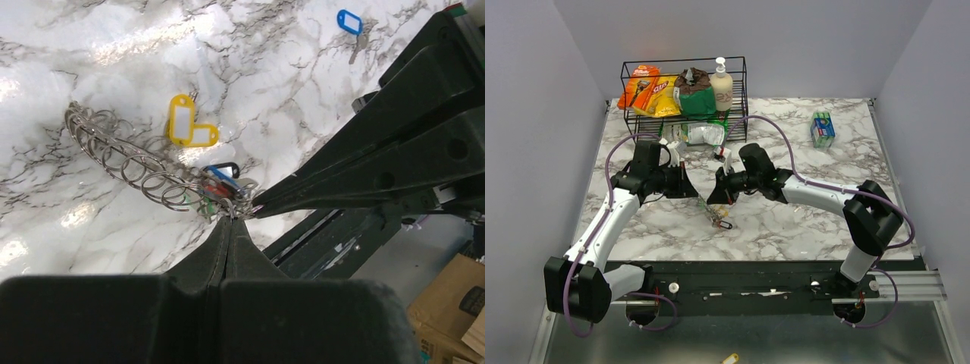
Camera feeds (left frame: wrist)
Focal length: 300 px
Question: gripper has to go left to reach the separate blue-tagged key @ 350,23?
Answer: no

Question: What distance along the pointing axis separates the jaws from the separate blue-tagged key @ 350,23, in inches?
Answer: approx. 13.1 inches

